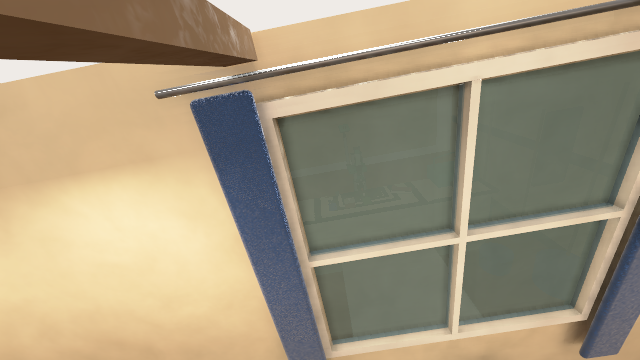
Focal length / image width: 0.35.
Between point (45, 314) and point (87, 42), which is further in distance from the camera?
point (45, 314)

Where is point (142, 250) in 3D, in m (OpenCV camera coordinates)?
(-0.767, 0.305, 1.050)

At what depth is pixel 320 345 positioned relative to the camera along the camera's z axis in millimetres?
1184

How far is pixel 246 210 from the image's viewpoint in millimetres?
849

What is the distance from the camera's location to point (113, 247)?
103.8cm

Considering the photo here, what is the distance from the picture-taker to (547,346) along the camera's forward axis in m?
1.45

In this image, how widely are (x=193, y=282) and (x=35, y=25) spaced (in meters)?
1.22

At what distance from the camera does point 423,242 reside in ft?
3.33

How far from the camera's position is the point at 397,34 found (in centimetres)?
75.0

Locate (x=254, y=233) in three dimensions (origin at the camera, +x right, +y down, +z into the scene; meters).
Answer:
(-0.240, 0.196, 0.891)

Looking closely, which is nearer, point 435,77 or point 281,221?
point 435,77

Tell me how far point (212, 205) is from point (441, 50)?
3.234 ft

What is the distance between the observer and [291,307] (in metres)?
1.06

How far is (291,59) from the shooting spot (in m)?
0.77

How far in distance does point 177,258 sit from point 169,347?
2.120ft

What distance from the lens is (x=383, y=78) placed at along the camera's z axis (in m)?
0.80

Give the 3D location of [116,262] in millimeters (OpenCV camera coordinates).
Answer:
(-898, 364, 1071)

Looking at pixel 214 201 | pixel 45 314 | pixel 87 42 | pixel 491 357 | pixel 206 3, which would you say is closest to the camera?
pixel 87 42

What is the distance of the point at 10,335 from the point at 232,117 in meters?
1.72

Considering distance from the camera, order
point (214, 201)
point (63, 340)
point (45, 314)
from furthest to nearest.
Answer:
point (63, 340), point (45, 314), point (214, 201)

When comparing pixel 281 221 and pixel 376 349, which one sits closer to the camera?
pixel 281 221

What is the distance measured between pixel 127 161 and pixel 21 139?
0.34 metres

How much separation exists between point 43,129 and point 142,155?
1.035ft
